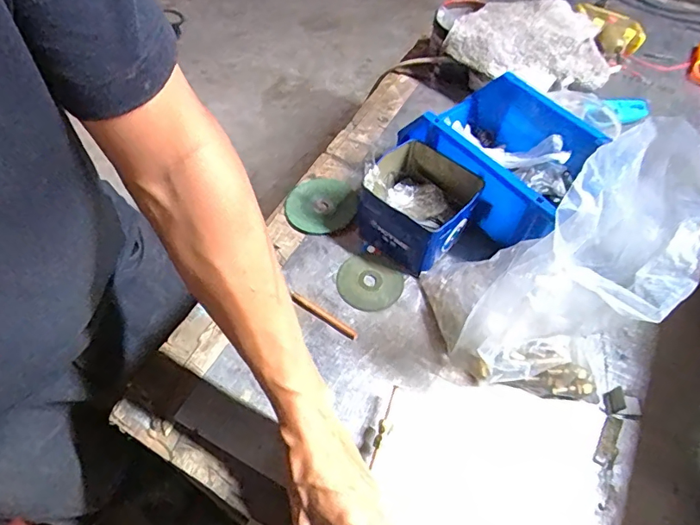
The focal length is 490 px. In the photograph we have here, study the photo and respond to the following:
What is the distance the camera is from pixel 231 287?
0.34 m

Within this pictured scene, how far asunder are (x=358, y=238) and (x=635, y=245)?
0.31 meters

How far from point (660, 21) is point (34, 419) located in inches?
46.52

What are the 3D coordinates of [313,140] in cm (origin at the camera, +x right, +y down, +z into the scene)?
(-13.6, -45.0, 178.4)

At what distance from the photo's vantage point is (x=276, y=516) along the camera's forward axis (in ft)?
2.80

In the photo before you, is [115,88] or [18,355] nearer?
[115,88]

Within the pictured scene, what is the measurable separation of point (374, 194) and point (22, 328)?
0.36 meters

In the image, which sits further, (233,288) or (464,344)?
(464,344)

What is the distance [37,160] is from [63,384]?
32.5 cm

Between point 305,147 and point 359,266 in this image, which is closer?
point 359,266

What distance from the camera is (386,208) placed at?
0.55 m

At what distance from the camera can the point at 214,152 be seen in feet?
1.00

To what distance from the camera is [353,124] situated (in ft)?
2.44

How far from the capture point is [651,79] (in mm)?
837

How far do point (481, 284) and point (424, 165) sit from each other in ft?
0.58

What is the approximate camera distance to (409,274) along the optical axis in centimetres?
59.8

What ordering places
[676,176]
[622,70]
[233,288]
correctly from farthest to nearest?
1. [622,70]
2. [676,176]
3. [233,288]

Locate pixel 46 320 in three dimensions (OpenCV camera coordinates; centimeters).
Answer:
(-22.8, 4.3, 35.9)

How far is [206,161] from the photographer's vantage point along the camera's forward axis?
30.1cm

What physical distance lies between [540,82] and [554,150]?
0.18 metres

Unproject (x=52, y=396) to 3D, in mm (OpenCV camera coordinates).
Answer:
(-303, 136, 489)

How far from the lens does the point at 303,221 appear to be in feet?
2.07

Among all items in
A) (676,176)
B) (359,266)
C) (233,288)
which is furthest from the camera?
(359,266)
